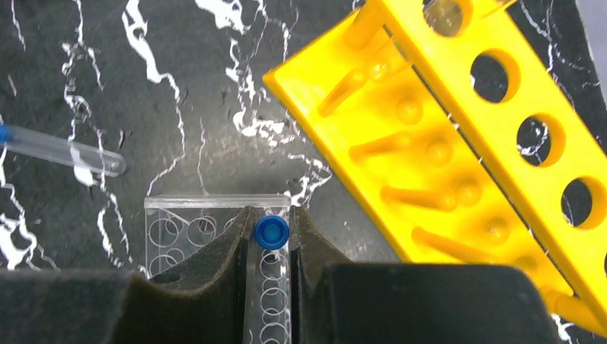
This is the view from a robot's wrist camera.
Tell me: the point at column 290, row 107 or the point at column 71, row 284, which is nearer the camera? point at column 71, row 284
Is the point at column 474, row 163 or the point at column 459, row 272 the nearer one? point at column 459, row 272
camera to the point at column 139, row 66 distance pls
I need it in centimetres. Number only. 20.5
Say the depth of the point at column 237, row 145. I need it in centimetres. Number only. 21.3
Roughly how far is the point at column 139, row 66 from the point at column 290, row 107 in the actual scene? I need it in centimetres. Number only. 9.5
What's the distance from my viewpoint to the point at column 481, row 108? I need it in centimetres. Number only. 13.7
Give me the direct distance from the point at column 459, row 272 to the point at column 474, row 163. I need it in centimetres. Number only. 20.7
